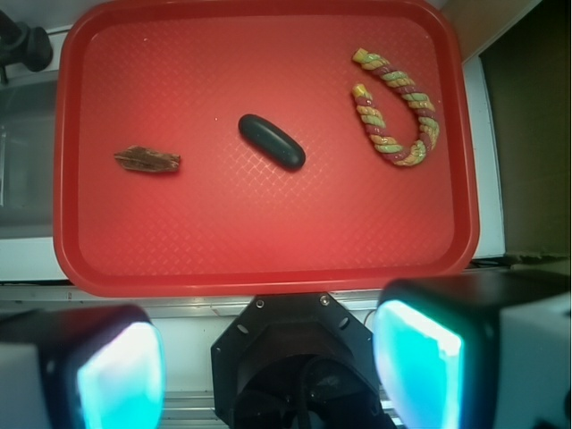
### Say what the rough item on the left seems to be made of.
It looks like it is made of wood or bark.

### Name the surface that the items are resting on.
A red textured tray

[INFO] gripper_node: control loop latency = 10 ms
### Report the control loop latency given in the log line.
10 ms

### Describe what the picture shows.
A red tray holds a rough brown piece, a smooth dark oblong object and a bent, twisted multicoloured rope-like item, with black gripper parts and glowing cyan pads at the bottom.

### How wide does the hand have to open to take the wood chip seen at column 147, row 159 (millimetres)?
Around 22 millimeters

